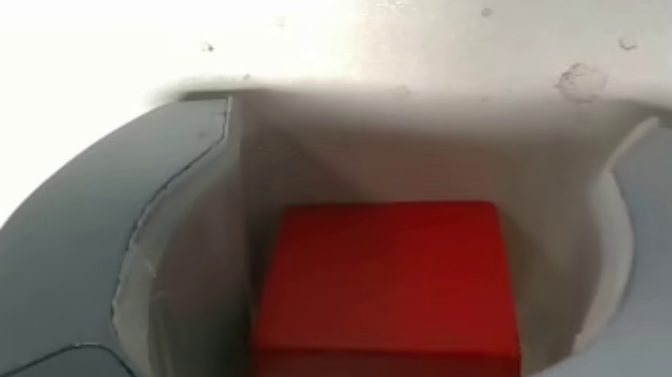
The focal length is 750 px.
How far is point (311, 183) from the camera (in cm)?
14.1
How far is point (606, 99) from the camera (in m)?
0.122
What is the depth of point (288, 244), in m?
0.133
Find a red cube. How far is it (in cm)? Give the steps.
Position in the image: (385, 299)
Edges: (261, 301), (513, 301)
Size in the image = 513 - 261 = 252 px
True size ~ 3.9 cm
Depth = focal length * true size / size in the image = 750 * 3.9 / 252 = 11.6 cm
